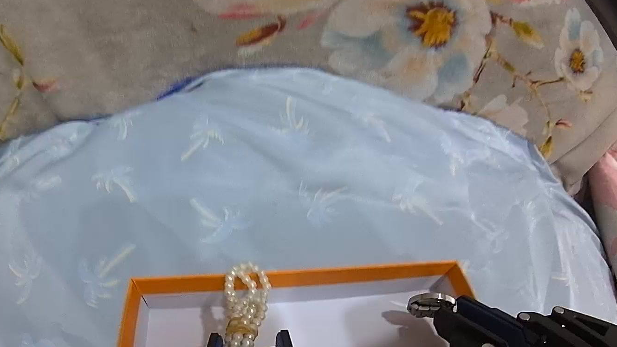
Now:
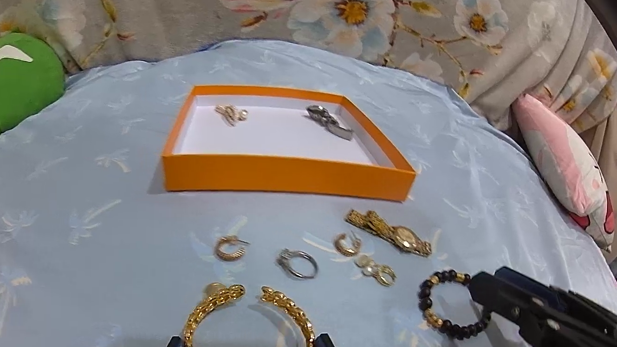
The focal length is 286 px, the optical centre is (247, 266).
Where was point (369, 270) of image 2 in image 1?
out of view
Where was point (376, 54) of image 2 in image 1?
[452, 94]
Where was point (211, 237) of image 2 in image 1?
out of view
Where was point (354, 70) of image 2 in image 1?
[437, 137]
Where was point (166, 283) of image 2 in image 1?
out of view
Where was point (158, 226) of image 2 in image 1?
out of view
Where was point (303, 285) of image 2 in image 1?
out of view
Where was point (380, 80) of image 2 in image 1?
[472, 154]
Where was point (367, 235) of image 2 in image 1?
out of view
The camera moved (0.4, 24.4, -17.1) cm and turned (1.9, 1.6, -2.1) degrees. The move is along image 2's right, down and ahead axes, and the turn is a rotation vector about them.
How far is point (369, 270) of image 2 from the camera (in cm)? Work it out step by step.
In image 1: out of view, so can't triangulate
Estimated depth ~ 17.1 cm
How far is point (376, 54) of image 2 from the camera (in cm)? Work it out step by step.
In image 1: (452, 94)
Lens distortion: too large to triangulate
Estimated depth ~ 45.2 cm
